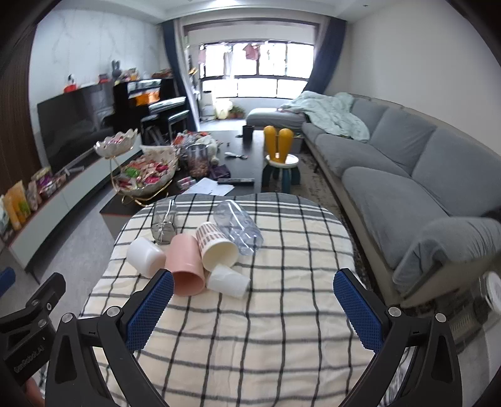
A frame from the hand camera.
For moving the pink cup @ (185, 265) to the black-and-cream checked cloth @ (250, 329), state the direction in the image: up or down.
[A] up [B] down
[B] down
Should the black-and-cream checked cloth @ (250, 329) go down or up in the frame in order to reach the striped paper cup @ (218, 246)?
[A] down [B] up
[B] up
